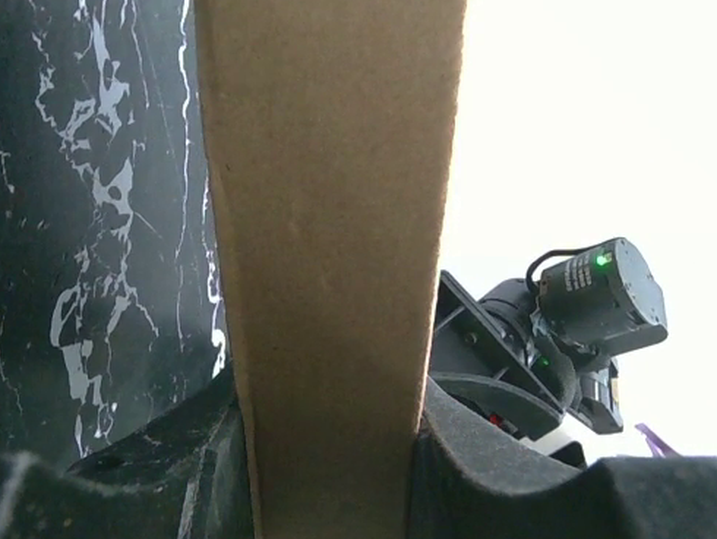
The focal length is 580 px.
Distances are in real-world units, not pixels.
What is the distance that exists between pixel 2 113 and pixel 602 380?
0.393 metres

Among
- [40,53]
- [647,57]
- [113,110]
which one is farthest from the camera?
[647,57]

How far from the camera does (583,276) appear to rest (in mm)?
355

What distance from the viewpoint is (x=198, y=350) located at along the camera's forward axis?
337mm

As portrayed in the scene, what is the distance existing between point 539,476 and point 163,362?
251 mm

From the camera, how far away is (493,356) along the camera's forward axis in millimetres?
305

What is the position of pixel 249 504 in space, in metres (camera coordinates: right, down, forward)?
(-0.020, 0.044, 0.105)

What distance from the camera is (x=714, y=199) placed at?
2.318 feet

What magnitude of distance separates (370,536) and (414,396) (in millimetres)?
37

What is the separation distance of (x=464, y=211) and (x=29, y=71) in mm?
634

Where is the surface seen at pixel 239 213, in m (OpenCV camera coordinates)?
(-0.016, -0.008, 0.079)

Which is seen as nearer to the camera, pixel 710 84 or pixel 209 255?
pixel 209 255

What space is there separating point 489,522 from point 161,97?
0.224 meters

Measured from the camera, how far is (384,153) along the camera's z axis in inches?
2.93

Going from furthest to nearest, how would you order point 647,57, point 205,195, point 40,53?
1. point 647,57
2. point 205,195
3. point 40,53

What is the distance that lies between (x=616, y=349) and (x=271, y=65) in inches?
14.32

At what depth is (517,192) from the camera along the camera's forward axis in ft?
2.393

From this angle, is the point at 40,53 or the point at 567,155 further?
the point at 567,155

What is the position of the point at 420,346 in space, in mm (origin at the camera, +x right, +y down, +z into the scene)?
(10, 12, 90)

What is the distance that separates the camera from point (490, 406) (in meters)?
0.294

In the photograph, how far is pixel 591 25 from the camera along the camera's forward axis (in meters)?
0.649

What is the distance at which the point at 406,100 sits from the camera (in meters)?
0.071
